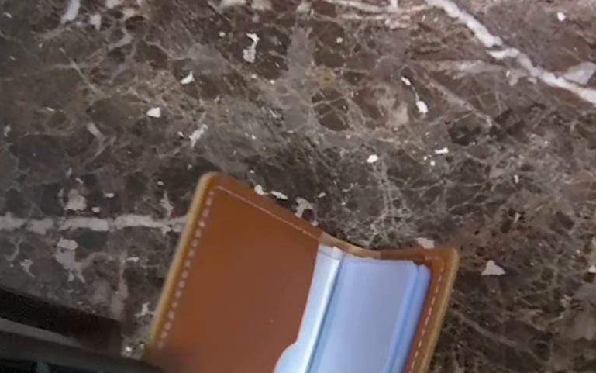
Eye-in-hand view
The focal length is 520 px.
Please give distance of point [265, 186] from the tan card holder at [230, 346].
A) 4.9 cm
B) 8.2 cm
C) 13.8 cm
=> B) 8.2 cm
Say the depth of point [572, 256].
A) 31.5 cm
B) 19.2 cm
=> B) 19.2 cm
Say how much deeper point [460, 90] sits than the tan card holder at [230, 346].
A) 11.3 cm
B) 2.8 cm
C) 5.7 cm
=> C) 5.7 cm
